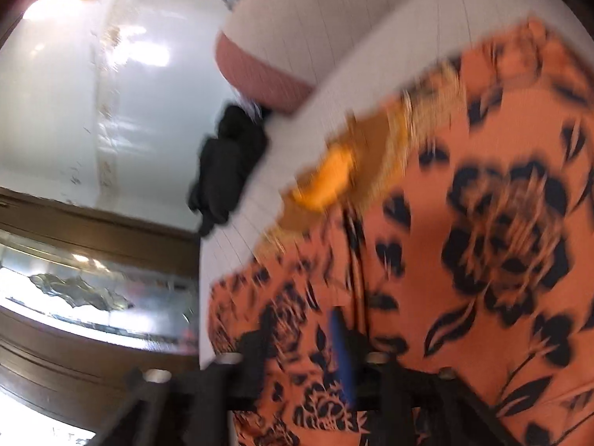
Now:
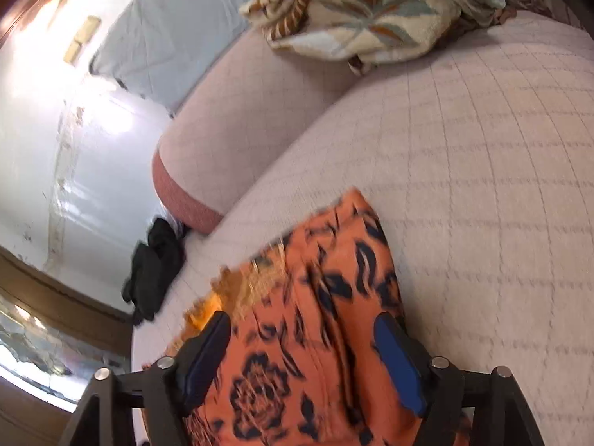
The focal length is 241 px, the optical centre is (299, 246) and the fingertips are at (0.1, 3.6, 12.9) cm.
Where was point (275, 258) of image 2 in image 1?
[442, 83]
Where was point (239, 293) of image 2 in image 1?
[388, 134]
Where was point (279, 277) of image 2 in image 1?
[454, 104]
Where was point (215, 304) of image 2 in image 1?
[338, 163]
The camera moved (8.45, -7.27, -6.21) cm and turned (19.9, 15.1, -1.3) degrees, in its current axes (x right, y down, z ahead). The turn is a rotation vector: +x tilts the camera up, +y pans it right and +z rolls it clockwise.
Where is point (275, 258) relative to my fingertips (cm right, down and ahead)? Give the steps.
Same point in image 1: (442, 83)
Lens distortion: too large to triangulate
Estimated depth ≈ 26.4 cm
Right of the camera = (x − centre x) × depth / focal length = (275 − 299) × 26.4 / 241 = -2.6 cm
Down from the camera = (y − centre y) × depth / focal length = (258 − 246) × 26.4 / 241 = 1.3 cm
From the fingertips = (right, down, depth) − fingertips = (-2.6, 1.3, 26.4) − (0.1, 3.6, 12.9) = (-2.7, -2.3, 13.5) cm
Between the fingers? no
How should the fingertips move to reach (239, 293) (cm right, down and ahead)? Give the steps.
Same point in image 1: (388, 134)
Lens distortion: too large to triangulate
Estimated depth ≈ 28.3 cm
Right of the camera ≈ -7.4 cm
Down from the camera ≈ 5.7 cm
From the fingertips = (right, down, depth) − fingertips = (-7.4, 5.7, 28.3) − (0.1, 3.6, 12.9) = (-7.5, 2.1, 15.4) cm
Between the fingers? no
